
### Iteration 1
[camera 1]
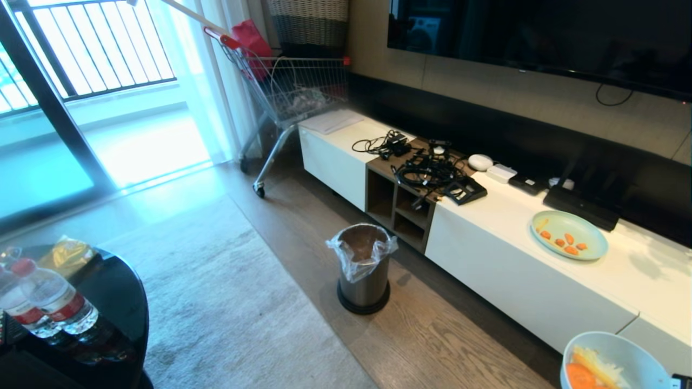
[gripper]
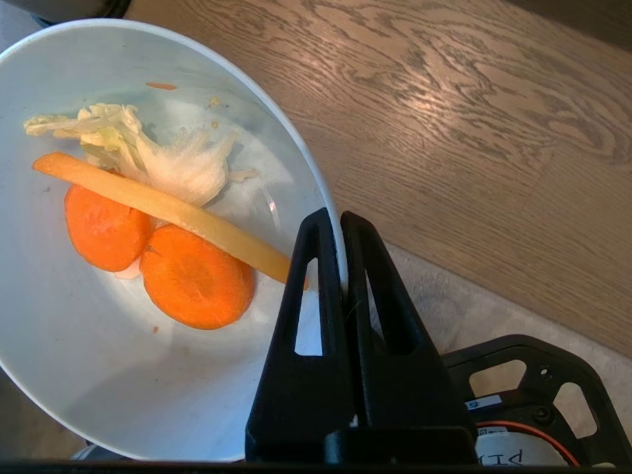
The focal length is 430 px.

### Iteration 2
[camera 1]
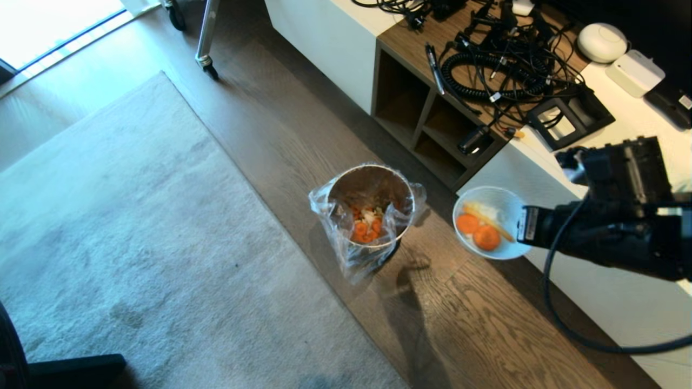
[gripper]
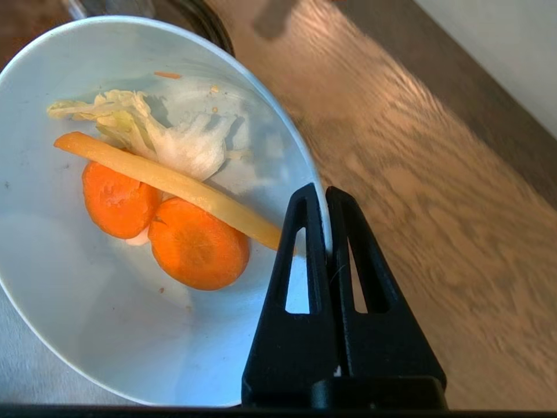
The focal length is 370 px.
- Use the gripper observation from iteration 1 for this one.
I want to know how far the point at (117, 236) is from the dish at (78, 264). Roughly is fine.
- 25mm
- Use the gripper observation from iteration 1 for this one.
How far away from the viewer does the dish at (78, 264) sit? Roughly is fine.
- 158mm
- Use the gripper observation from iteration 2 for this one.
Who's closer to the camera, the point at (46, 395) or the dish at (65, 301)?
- the dish at (65, 301)
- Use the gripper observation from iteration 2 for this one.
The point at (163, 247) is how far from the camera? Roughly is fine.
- 156mm
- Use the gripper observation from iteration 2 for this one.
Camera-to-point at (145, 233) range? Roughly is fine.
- 161mm
